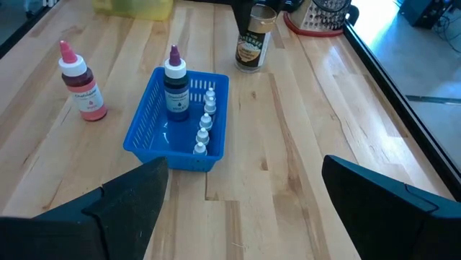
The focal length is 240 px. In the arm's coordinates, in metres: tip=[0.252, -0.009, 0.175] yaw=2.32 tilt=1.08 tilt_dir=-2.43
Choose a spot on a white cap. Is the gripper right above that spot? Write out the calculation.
White cap: at (202, 138)
Going straight down, the gripper lands: below the picture
Offset right in the picture ~ -0.034 m
Offset up in the picture ~ 0.130 m
Picture right, in the arm's axes = (cos(yaw), sin(yaw)) = (cos(2.32), sin(2.32)) = (-0.681, 0.732)
Picture up, in the arm's axes = (-sin(yaw), cos(yaw)) = (-0.732, -0.681)
Move = offset right * picture right + offset up * picture up = -0.034 * (-0.681, 0.732) + 0.130 * (-0.732, -0.681) = (-0.072, -0.113) m
Goal = tip + move = (0.252, -0.009) + (-0.072, -0.113) = (0.180, -0.122) m
Distance to move = sqrt((-0.072)**2 + (-0.113)**2) = 0.134 m
Lined up (within 0.02 m)? 0.134 >= 0.02, so no
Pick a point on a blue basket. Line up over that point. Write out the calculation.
Blue basket: at (159, 137)
Going straight down, the gripper lands: below the picture
Offset right in the picture ~ -0.099 m
Offset up in the picture ~ 0.159 m
Picture right, in the arm's axes = (cos(yaw), sin(yaw)) = (cos(2.32), sin(2.32)) = (-0.681, 0.732)
Picture up, in the arm's axes = (-sin(yaw), cos(yaw)) = (-0.732, -0.681)
Move = offset right * picture right + offset up * picture up = -0.099 * (-0.681, 0.732) + 0.159 * (-0.732, -0.681) = (-0.049, -0.181) m
Goal = tip + move = (0.252, -0.009) + (-0.049, -0.181) = (0.203, -0.190) m
Distance to move = sqrt((-0.049)**2 + (-0.181)**2) = 0.188 m
Lined up before the move (within 0.02 m)? 0.188 >= 0.02, so no
